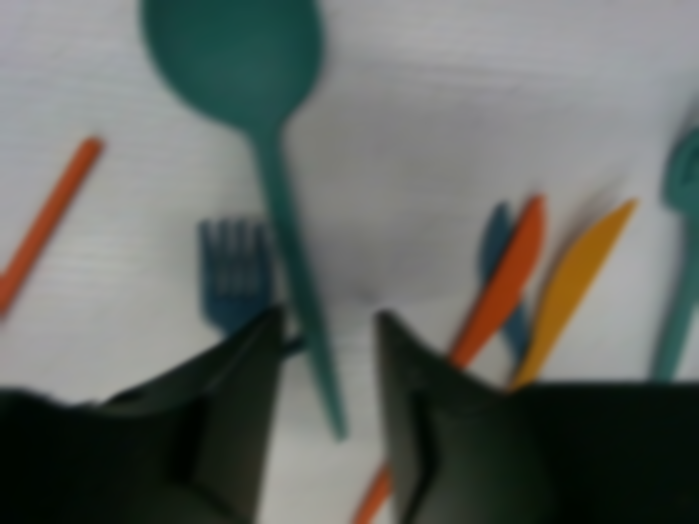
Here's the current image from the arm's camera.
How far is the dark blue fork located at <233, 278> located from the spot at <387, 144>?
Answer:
~6.6 centimeters
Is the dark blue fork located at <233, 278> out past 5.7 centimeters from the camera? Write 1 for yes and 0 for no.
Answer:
1
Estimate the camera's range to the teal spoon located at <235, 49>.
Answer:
~10.6 centimeters
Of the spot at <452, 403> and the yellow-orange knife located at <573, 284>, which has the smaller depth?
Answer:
The spot at <452, 403>
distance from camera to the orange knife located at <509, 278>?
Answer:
~15.3 centimeters
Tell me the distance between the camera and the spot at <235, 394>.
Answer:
~8.8 centimeters
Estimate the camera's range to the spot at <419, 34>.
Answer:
~11.5 centimeters
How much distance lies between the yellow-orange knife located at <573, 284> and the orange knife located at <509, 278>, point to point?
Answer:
~2.4 centimeters
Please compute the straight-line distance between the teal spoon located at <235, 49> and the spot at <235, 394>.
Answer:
~8.3 centimeters
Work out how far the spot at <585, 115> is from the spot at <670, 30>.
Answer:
~3.0 centimeters
